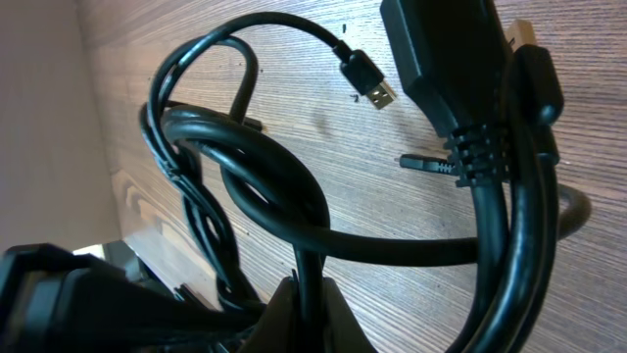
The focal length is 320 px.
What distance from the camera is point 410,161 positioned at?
0.229 metres

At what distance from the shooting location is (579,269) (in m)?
0.175

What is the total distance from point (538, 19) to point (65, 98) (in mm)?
916

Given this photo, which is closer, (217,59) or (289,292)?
(289,292)

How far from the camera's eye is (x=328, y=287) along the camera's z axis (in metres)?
0.083

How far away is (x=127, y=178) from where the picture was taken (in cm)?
74.4

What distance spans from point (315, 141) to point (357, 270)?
4.90 inches

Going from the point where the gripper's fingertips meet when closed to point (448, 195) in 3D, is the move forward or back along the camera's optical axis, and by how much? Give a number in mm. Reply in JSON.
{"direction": "forward", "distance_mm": 123}

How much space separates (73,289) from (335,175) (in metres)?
0.209

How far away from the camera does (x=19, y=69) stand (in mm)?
680

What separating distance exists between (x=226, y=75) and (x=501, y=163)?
34.5 centimetres

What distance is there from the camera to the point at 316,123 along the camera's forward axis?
0.287 metres

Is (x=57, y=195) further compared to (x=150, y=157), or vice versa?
(x=57, y=195)

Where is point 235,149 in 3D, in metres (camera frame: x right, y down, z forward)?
(-0.020, -0.007, 0.086)

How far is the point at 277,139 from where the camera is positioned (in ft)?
1.084

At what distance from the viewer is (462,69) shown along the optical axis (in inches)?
3.19

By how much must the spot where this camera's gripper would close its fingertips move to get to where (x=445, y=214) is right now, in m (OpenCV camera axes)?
(0.095, -0.008, 0.127)

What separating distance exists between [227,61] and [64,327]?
314 millimetres

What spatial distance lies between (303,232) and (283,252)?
11.87 inches

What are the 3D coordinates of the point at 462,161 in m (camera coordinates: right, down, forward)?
(0.038, -0.004, 0.080)

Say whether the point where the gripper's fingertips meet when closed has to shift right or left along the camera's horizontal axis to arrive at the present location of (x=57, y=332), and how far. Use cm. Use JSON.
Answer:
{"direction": "left", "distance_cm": 8.3}

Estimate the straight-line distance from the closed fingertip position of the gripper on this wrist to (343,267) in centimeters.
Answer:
21.9

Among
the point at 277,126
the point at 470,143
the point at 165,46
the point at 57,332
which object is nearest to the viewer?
the point at 470,143

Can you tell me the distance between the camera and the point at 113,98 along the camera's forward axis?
2.245 feet

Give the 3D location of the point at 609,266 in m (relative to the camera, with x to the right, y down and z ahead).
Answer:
(0.158, 0.048, 0.166)

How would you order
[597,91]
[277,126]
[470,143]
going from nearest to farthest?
[470,143], [597,91], [277,126]

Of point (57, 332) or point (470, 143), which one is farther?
point (57, 332)
